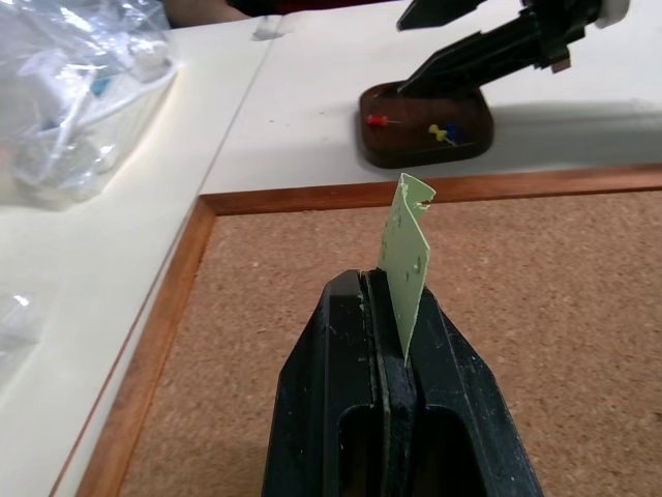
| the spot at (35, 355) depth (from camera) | 23.7 centimeters. |
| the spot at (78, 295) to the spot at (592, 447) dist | 28.7 centimeters. |
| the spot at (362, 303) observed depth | 7.5 centimeters. |
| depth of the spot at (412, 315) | 6.8 centimeters. |
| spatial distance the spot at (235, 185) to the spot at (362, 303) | 24.5 centimeters. |
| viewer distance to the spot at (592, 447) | 14.9 centimeters. |
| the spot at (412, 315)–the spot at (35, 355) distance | 25.8 centimeters. |
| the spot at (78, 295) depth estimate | 26.1 centimeters. |
